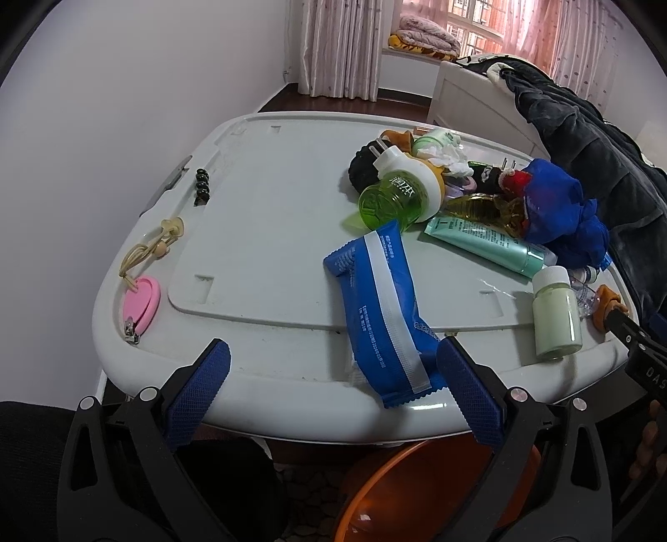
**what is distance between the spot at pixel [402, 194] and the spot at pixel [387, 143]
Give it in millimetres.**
80 mm

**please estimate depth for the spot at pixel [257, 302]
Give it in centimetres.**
16.7 cm

